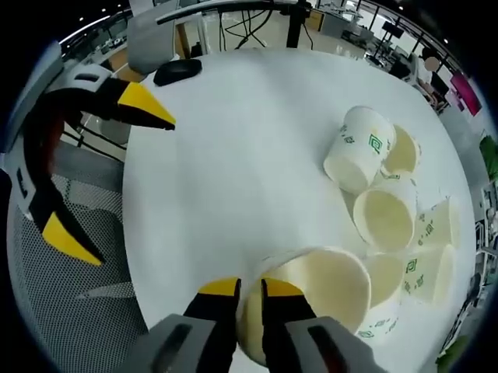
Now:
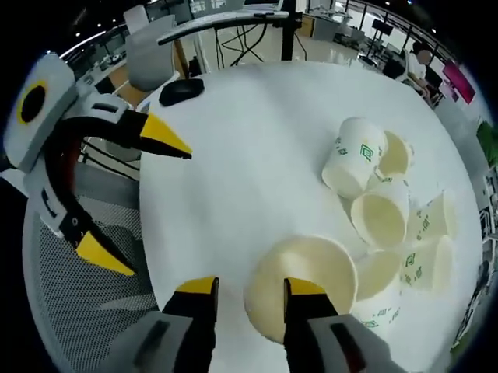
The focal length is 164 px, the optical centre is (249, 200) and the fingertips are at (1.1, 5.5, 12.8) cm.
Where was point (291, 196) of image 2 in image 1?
[288, 187]
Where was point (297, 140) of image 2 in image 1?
[298, 127]
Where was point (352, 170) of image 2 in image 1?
[358, 161]
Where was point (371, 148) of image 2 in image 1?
[380, 139]
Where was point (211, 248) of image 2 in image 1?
[197, 241]
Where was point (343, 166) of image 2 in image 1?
[348, 157]
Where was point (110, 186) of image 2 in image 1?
[95, 168]
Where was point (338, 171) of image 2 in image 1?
[342, 161]
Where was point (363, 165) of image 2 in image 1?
[371, 157]
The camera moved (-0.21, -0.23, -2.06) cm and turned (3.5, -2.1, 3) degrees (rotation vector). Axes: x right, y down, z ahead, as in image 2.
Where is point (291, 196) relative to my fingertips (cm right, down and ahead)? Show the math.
Same point in image 1: (288, 187)
Lens distortion: small
Without the rotation = (288, 187) rotated by (-3.5, 2.1, -3) degrees = (294, 195)
Disparity in x = 294 − 291 = 3 px, too small to triangulate
Estimated depth ≈ 18.7 cm
Right of the camera = (x − centre x) × depth ÷ focal length = (291 − 249) × 18.7 ÷ 164 = 4.8 cm
Down from the camera = (y − centre y) × depth ÷ focal length = (196 − 200) × 18.7 ÷ 164 = -0.5 cm
Offset = (right, down, depth) − fingertips = (4.8, -0.5, 18.7) − (1.1, 5.5, 12.8) = (3.7, -6.0, 5.9) cm
Between the fingers? no
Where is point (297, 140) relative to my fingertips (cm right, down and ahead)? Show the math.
Same point in image 1: (298, 127)
Lens distortion: small
Without the rotation = (298, 127) rotated by (-3.5, 2.1, -3) degrees = (300, 135)
Disparity in y = 135 − 140 = -5 px, too small to triangulate
Estimated depth ≈ 21.5 cm
Right of the camera ≈ 6.8 cm
Down from the camera ≈ -8.5 cm
Offset = (right, down, depth) − fingertips = (6.8, -8.5, 21.5) − (1.1, 5.5, 12.8) = (5.7, -14.0, 8.7) cm
Between the fingers? no
